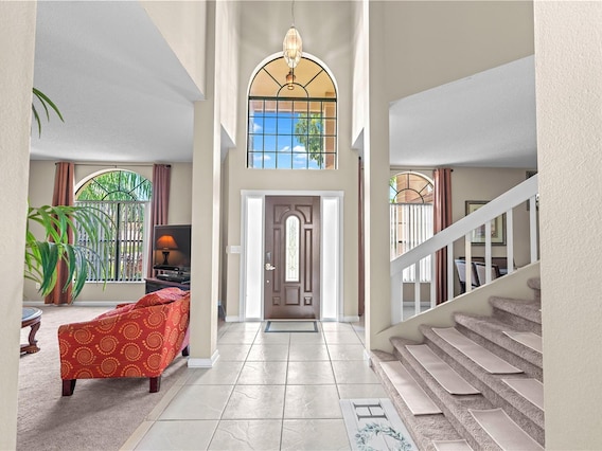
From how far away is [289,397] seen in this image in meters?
2.76

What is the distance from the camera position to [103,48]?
2665 mm

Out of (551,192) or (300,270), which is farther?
(300,270)

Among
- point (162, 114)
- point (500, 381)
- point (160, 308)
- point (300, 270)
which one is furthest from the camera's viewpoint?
point (300, 270)

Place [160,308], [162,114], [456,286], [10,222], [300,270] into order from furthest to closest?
[456,286], [300,270], [162,114], [160,308], [10,222]

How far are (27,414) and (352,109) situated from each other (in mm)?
5228

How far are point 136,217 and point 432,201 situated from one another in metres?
6.13

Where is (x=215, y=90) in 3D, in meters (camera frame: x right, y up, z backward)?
(-0.91, 1.44, -3.56)

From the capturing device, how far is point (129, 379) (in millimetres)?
3158

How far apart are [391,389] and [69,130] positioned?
5.39 metres

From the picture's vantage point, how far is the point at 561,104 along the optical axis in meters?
0.97

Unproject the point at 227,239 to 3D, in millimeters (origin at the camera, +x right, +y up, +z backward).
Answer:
(-1202, -234, -5461)

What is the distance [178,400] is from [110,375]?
0.62 metres

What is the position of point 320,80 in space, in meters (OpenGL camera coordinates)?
(0.34, 2.46, -5.68)

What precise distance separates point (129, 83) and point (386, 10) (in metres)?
2.77

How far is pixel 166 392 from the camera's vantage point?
2.88m

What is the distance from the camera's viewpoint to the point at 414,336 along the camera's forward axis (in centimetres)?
340

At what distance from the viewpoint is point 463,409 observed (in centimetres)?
204

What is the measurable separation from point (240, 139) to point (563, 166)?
16.2ft

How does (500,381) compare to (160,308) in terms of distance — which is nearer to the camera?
(500,381)

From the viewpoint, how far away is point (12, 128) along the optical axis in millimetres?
914

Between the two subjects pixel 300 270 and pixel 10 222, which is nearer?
pixel 10 222

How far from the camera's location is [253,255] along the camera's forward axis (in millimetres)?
5432
